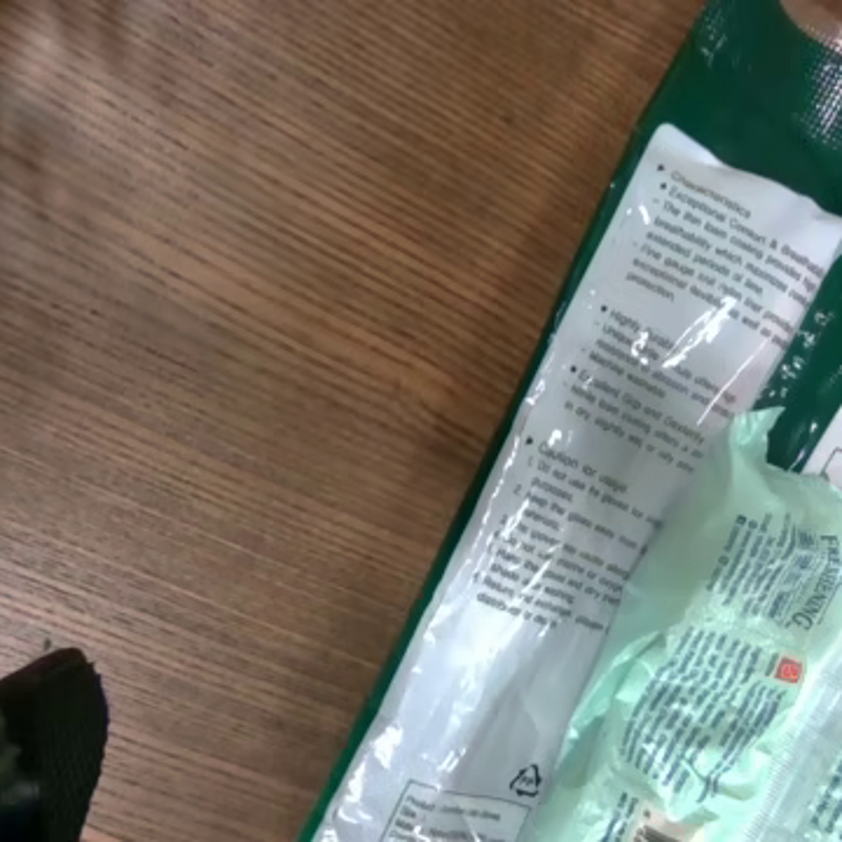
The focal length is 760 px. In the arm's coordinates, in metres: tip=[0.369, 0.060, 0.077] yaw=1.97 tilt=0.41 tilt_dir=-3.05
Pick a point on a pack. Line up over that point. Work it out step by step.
Pack: at (822, 195)
Where the gripper would land: (449, 539)
Offset right in the picture ≈ 0.090 m
Offset up in the picture ≈ 0.084 m
Picture right, in the arm's axes = (cos(yaw), sin(yaw)) = (cos(1.97), sin(1.97)) = (-0.389, 0.921)
Picture up, in the arm's axes = (-sin(yaw), cos(yaw)) = (-0.921, -0.389)
Move = offset right · picture right + offset up · picture up = 0.090 · (-0.389, 0.921) + 0.084 · (-0.921, -0.389) = (-0.112, 0.050) m
New position = tip + move = (0.369, 0.060) + (-0.112, 0.050) = (0.257, 0.110) m
Distance to move = √((-0.112)² + 0.050²) = 0.123 m
Lined up already (within 0.02 m)? 0.123 ≥ 0.02, so no
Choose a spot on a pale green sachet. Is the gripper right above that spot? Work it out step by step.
Pale green sachet: at (791, 583)
Where the gripper would land: (449, 539)
Offset right in the picture ≈ 0.064 m
Offset up in the picture ≈ -0.001 m
Picture right, in the arm's axes = (cos(yaw), sin(yaw)) = (cos(1.97), sin(1.97)) = (-0.389, 0.921)
Picture up, in the arm's axes = (-sin(yaw), cos(yaw)) = (-0.921, -0.389)
Move = offset right · picture right + offset up · picture up = 0.064 · (-0.389, 0.921) + (-0.001) · (-0.921, -0.389) = (-0.024, 0.059) m
New position = tip + move = (0.369, 0.060) + (-0.024, 0.059) = (0.345, 0.119) m
Distance to move = √((-0.024)² + 0.059²) = 0.064 m
Lined up (within 0.02 m)? 0.064 ≥ 0.02, so no
